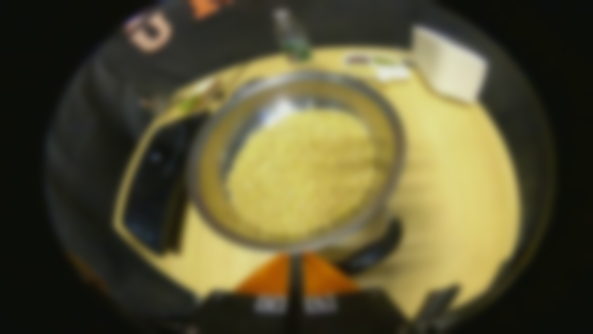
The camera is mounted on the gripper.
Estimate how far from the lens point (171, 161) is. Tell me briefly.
About 26.0 cm.
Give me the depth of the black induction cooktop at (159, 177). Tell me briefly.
Roughly 25.2 cm from the viewpoint.
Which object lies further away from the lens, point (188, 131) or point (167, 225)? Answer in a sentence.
The farther one is point (188, 131).
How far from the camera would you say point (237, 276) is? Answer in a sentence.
Point (237, 276) sits about 16.8 cm away.
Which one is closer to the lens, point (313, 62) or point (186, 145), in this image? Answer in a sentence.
Point (186, 145) is closer.
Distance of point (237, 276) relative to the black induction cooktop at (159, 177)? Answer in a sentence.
It comes to 24.2 cm.
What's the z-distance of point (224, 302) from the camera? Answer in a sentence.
It's roughly 5.1 cm from the lens.
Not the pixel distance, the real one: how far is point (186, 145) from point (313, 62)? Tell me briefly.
Close to 31.9 cm.
